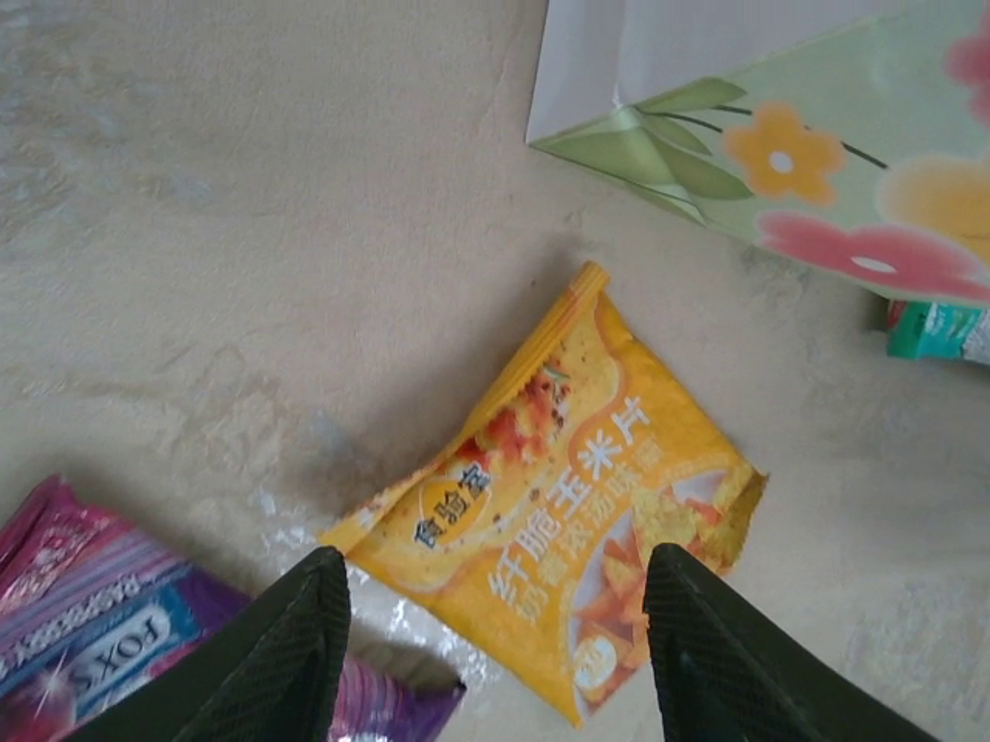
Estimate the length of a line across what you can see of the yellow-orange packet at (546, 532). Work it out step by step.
Actual size ~ 12.7 cm
Edges: (451, 630), (686, 391)
Apparent size = sqrt((686 - 451)**2 + (630 - 391)**2) = 335 px
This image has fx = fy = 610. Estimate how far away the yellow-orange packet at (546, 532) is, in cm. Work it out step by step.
Depth = focal length * actual size / apparent size = 610 * 12.7 / 335 = 23.1 cm
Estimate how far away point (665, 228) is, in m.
0.253
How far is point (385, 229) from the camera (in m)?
0.208
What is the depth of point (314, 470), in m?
0.205
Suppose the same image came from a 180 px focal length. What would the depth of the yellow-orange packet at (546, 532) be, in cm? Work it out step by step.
Depth = focal length * actual size / apparent size = 180 * 12.7 / 335 = 6.8 cm
